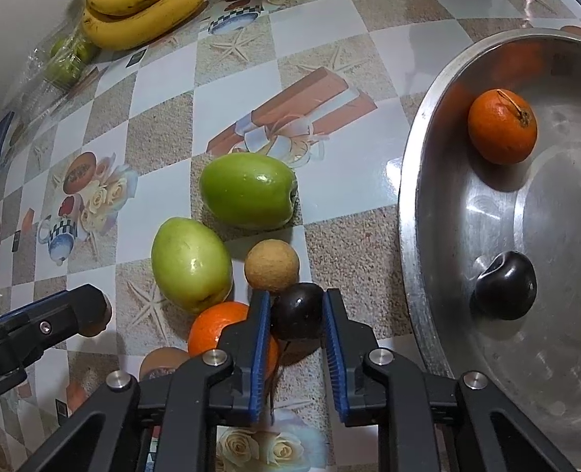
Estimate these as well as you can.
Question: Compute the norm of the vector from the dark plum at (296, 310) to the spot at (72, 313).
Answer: 98mm

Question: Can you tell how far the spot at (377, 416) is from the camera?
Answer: 68mm

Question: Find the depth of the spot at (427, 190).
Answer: 116mm

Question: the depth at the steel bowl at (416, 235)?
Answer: 108mm

